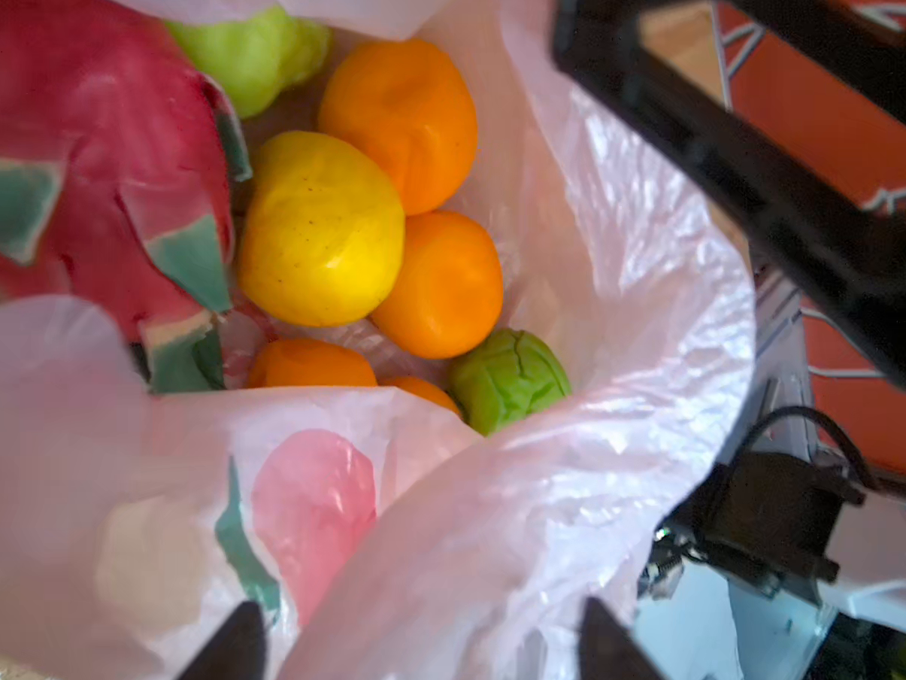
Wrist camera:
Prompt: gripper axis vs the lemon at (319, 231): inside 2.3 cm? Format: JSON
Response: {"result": false}

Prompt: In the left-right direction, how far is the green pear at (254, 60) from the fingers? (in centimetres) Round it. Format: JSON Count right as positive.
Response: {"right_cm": -6}

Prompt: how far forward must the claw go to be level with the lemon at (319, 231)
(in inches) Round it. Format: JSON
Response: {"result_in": 5}

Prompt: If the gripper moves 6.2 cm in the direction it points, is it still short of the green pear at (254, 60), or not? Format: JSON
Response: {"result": true}

